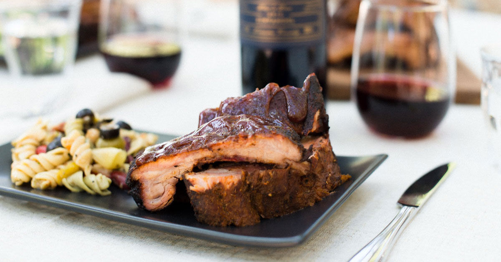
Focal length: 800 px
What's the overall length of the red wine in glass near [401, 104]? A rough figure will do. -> Probably 9 centimetres.
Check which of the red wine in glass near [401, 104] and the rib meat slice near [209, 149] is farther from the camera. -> The red wine in glass, it's more distant.
